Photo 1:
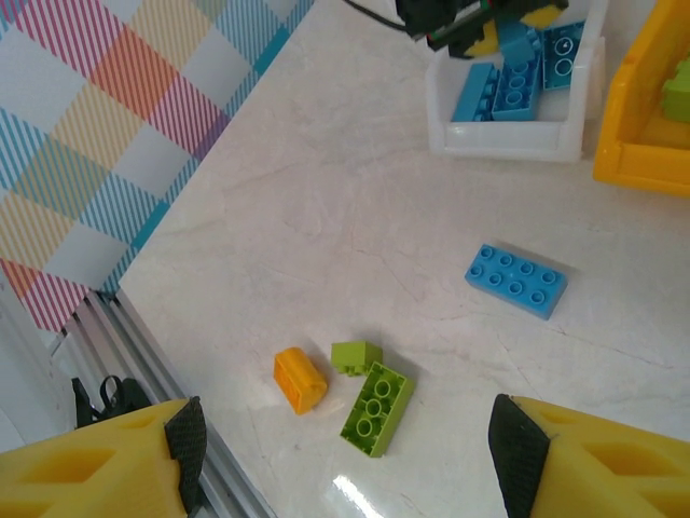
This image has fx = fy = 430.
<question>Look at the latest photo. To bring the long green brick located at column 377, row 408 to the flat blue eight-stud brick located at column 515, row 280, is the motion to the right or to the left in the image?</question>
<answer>right</answer>
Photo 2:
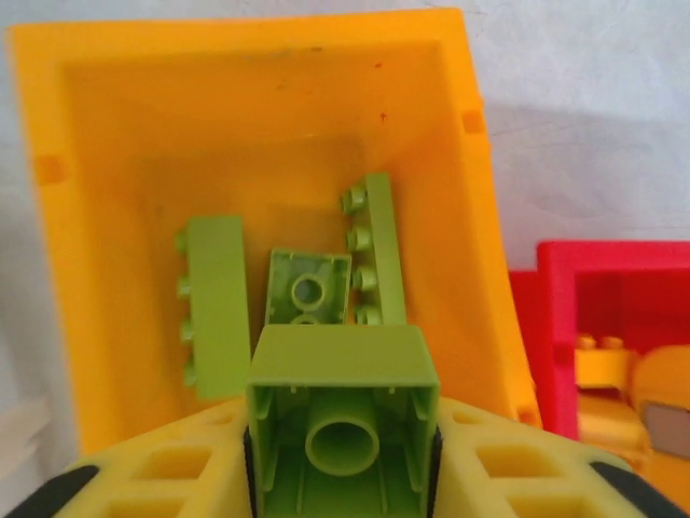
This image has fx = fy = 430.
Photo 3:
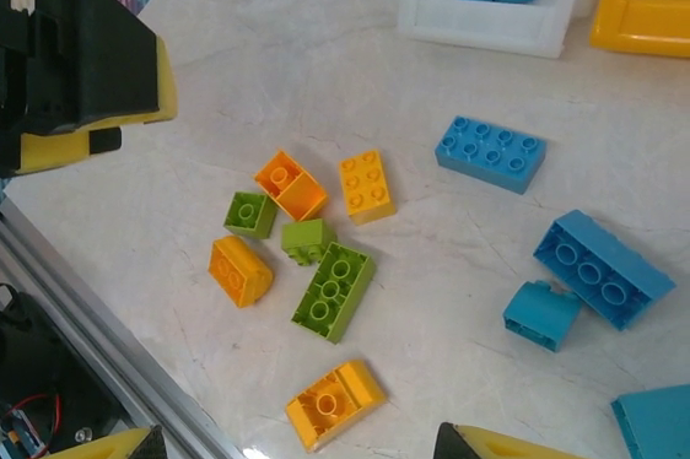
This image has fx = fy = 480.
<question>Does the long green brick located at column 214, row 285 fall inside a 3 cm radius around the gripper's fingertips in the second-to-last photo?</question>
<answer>no</answer>
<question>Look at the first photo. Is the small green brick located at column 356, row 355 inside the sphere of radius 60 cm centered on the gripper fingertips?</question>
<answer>yes</answer>
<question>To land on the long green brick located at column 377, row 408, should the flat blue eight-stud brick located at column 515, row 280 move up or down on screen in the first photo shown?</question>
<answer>down</answer>
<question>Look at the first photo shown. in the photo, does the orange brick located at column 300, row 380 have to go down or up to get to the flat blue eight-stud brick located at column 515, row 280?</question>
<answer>up</answer>
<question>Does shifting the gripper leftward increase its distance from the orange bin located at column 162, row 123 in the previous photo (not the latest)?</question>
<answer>no</answer>
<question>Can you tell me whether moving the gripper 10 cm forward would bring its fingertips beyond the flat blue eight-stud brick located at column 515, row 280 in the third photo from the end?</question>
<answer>no</answer>
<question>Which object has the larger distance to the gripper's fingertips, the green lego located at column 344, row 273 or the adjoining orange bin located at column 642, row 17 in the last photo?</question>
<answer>the adjoining orange bin</answer>
